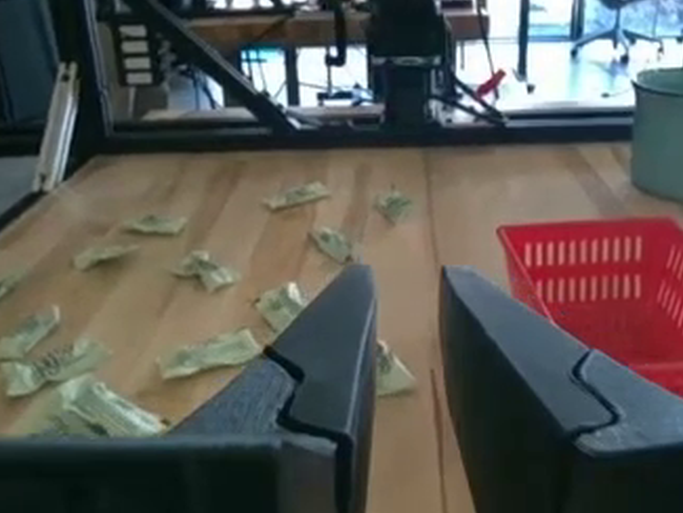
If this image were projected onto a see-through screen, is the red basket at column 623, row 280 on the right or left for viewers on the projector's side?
right

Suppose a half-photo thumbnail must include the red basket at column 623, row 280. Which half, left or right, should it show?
right

